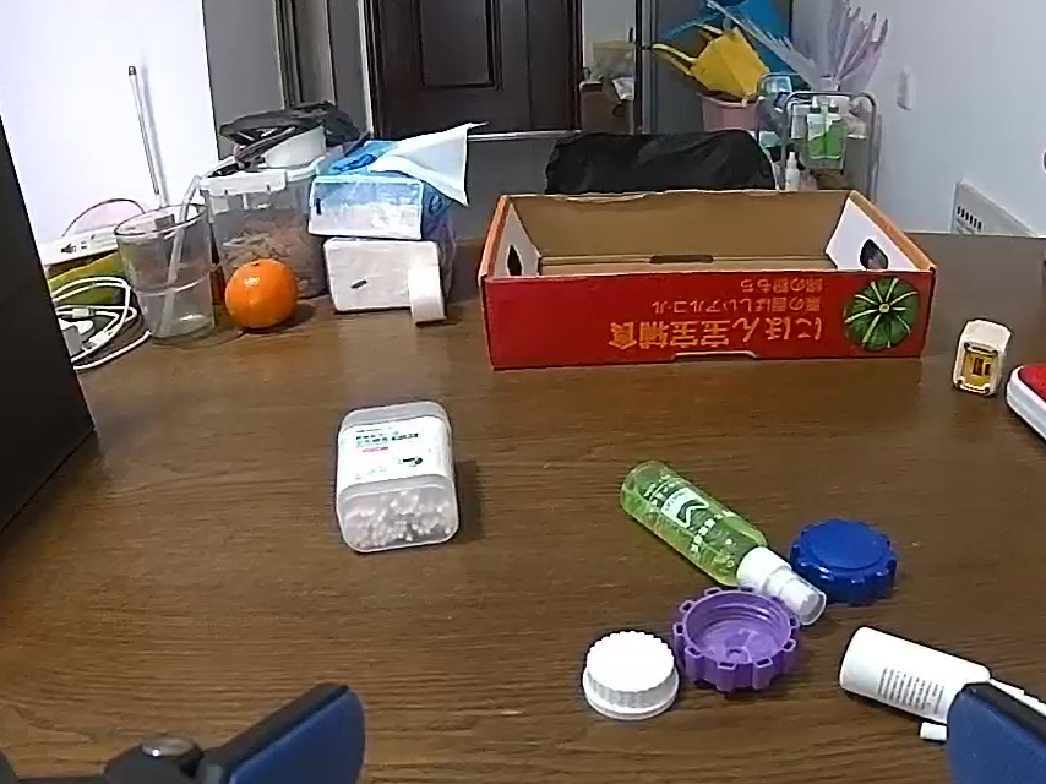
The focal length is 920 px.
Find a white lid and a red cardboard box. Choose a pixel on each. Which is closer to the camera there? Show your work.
White lid: pixel (631, 675), depth ≈ 37.9 cm
Red cardboard box: pixel (709, 288), depth ≈ 63.6 cm
Depths: 37.9 < 63.6
Closer to the camera: white lid
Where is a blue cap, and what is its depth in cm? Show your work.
Position in the image: (844, 560)
Edges: (788, 554), (897, 569)
Size in the image = √((897 - 788)² + (569 - 554)²) = 110 px
Real size ≈ 5.5 cm
Distance from the camera = focal length · real size / size in the image = 920 · 5.5 / 110 = 46.0 cm
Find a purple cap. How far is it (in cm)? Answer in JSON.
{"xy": [737, 637], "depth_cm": 40.5}
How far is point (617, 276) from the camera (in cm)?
62.5
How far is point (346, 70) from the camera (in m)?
4.231
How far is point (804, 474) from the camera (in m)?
0.545
